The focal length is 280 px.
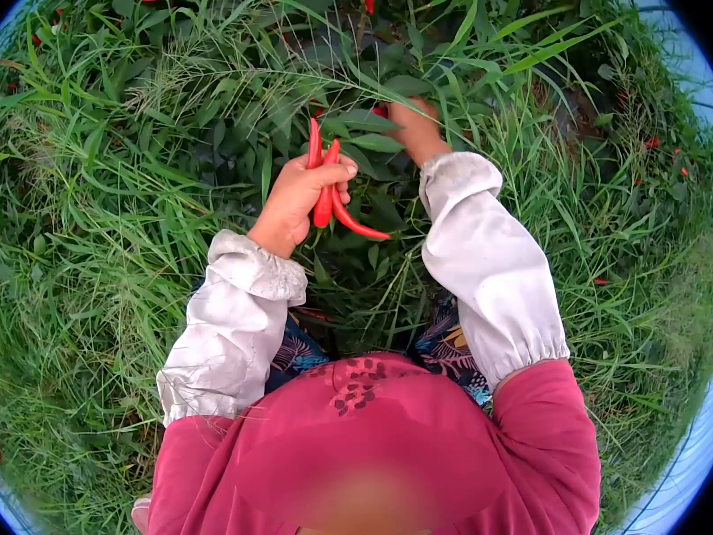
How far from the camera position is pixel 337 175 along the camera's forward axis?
293mm

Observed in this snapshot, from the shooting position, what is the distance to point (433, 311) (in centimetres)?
54.7

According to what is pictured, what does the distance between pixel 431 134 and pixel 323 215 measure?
0.639 ft

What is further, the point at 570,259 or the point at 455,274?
the point at 570,259

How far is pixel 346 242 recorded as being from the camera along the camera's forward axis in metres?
0.521

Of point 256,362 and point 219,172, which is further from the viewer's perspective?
point 219,172

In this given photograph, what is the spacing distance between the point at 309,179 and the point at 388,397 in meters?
0.241

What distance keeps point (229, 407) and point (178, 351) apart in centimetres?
8.9

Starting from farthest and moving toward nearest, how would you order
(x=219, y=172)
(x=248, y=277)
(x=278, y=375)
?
(x=219, y=172) → (x=278, y=375) → (x=248, y=277)

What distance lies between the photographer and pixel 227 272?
0.861ft

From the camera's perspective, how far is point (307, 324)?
1.801ft

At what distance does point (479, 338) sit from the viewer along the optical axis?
24.6cm

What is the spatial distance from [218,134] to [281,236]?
28.5 cm

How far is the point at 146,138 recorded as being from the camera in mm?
319

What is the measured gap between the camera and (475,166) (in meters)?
0.299

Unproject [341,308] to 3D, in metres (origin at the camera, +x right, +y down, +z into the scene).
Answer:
(-0.035, 0.095, 0.636)

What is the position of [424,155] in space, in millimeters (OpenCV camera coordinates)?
(96, -154, 350)

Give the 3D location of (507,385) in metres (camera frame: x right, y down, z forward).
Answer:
(0.136, 0.104, 0.200)

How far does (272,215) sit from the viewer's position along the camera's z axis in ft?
0.895

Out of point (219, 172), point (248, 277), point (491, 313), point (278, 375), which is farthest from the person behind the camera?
point (219, 172)

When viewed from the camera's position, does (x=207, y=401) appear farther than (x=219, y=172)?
No

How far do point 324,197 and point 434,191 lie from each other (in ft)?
0.451

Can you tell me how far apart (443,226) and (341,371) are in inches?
8.81
